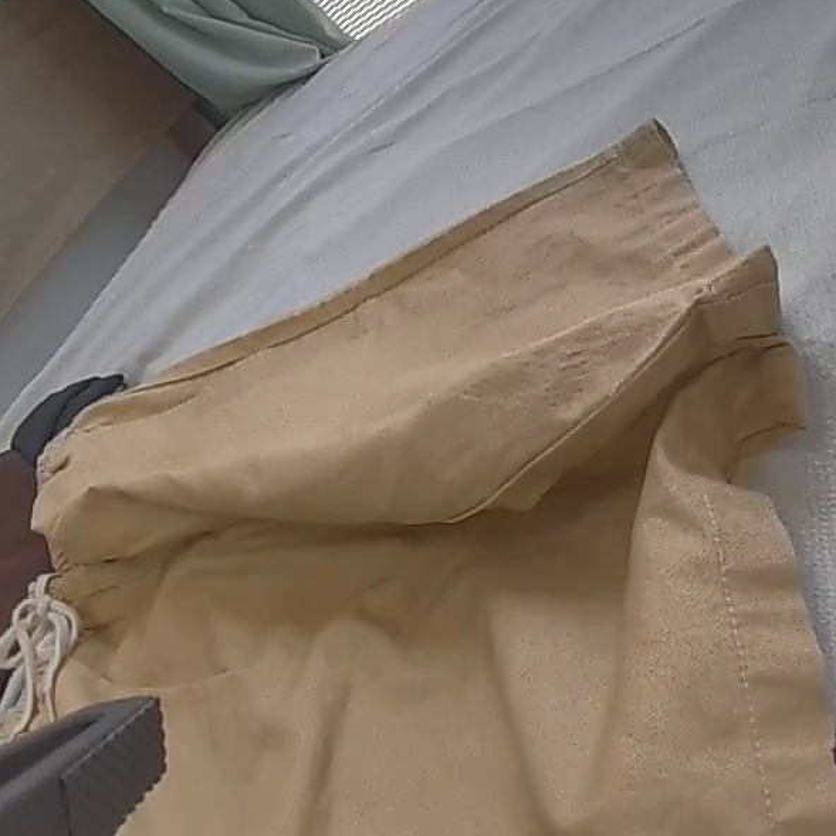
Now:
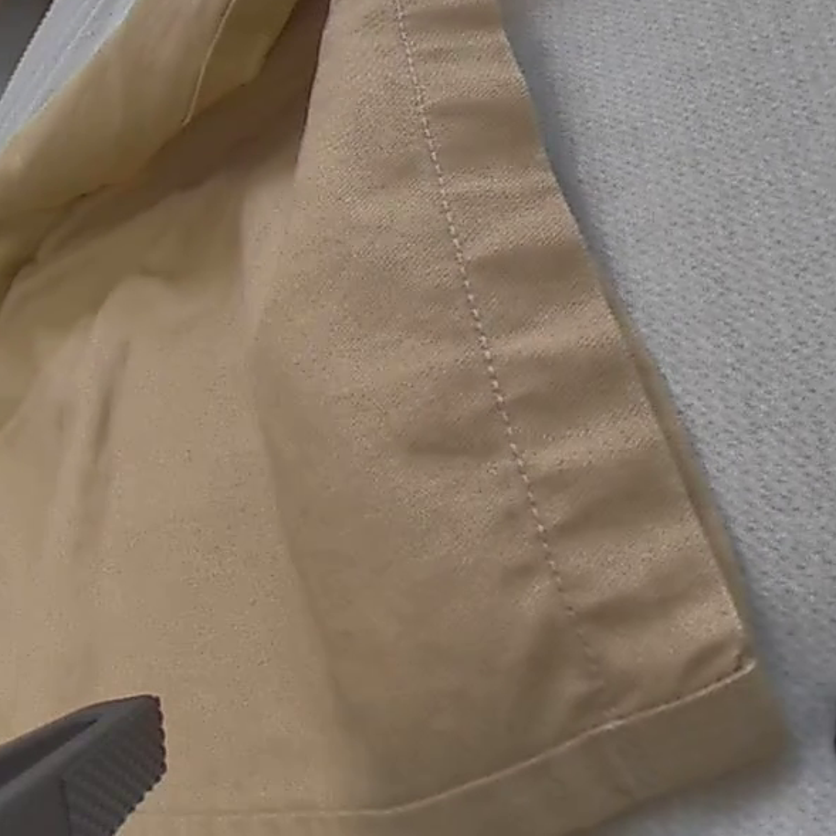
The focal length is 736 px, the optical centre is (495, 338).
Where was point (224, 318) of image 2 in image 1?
[462, 702]
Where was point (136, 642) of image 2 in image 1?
out of view
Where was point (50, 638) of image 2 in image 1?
out of view
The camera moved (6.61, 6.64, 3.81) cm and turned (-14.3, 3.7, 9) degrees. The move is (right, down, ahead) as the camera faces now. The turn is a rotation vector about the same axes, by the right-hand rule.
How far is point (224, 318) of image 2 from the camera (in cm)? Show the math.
Same point in image 1: (462, 702)
Lens distortion: too large to triangulate
Estimated depth ≈ 19.6 cm
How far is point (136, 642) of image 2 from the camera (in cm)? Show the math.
Same point in image 1: out of view, so can't triangulate
Estimated depth ≈ 16.5 cm
